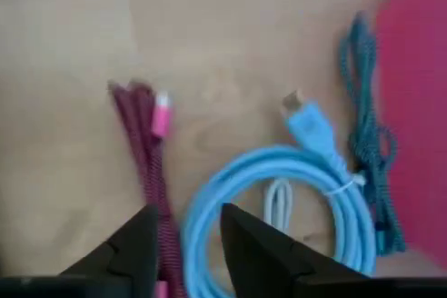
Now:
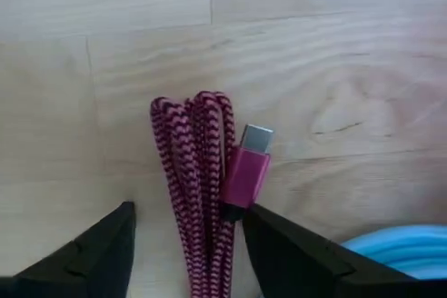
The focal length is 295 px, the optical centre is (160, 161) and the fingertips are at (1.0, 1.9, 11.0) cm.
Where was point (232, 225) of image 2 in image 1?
[159, 148]
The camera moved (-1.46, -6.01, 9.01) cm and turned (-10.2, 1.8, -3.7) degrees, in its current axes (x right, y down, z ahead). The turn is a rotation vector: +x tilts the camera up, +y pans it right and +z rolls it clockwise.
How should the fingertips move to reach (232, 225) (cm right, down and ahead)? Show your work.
Same point in image 1: (159, 148)
Lens distortion: small
With the camera's turn undone = (159, 148) rotated by (10.2, -1.8, 3.7) degrees = (152, 94)
Disparity in y = 94 − 225 = -131 px
Pixels from centre = 94 − 161 = -67 px
Depth = (focal length × move down − pixels from centre × move ahead) ÷ disparity = (295 × (-6.01) − (-67) × 9.01) ÷ (-131) = (-1772.95 − (-603.67)) ÷ (-131) = -1169.28 ÷ (-131) = 8.9 cm
Right of the camera = (x − centre x) × depth ÷ focal length = (232 − 160) × 8.9 ÷ 295 = 2.2 cm
Down from the camera = (y − centre y) × depth ÷ focal length = (225 − 161) × 8.9 ÷ 295 = 1.9 cm
Offset = (right, down, depth) − fingertips = (2.2, 1.9, 8.9) − (1.0, 1.9, 11.0) = (1.2, 0.0, -2.1) cm
Between the fingers? yes
